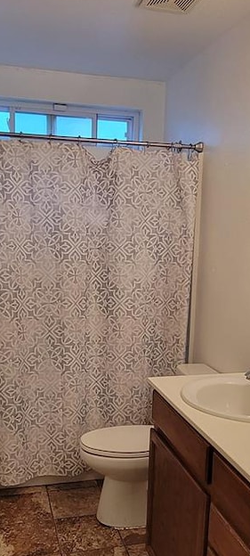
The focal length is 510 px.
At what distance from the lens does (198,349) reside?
2.76m

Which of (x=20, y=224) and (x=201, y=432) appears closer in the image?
(x=201, y=432)

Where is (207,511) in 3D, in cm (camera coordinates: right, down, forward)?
(24, 69, 144)

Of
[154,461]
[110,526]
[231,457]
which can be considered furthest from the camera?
[110,526]

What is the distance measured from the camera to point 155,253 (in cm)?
273

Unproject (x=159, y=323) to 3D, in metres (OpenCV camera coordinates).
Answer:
(0.19, 0.26, 2.77)

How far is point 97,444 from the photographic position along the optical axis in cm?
224

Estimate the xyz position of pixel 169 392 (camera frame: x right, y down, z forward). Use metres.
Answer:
(0.16, 0.42, 1.81)

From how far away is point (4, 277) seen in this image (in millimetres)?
2551

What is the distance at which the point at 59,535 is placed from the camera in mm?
2245

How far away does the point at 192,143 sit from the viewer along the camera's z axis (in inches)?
110

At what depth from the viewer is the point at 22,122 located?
125 inches

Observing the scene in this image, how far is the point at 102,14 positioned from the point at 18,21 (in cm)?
39

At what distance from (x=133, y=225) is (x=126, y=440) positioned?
3.56ft

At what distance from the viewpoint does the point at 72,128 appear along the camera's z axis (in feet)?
10.7

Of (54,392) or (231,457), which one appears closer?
(231,457)

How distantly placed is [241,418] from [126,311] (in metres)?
1.27

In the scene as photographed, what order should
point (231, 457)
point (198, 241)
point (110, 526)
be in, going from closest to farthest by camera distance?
point (231, 457) < point (110, 526) < point (198, 241)

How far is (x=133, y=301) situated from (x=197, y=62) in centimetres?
124

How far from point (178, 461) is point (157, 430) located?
0.25 meters

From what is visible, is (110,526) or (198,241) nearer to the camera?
(110,526)

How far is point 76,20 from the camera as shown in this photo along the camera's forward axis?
7.75 feet

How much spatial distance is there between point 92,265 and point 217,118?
0.92 m
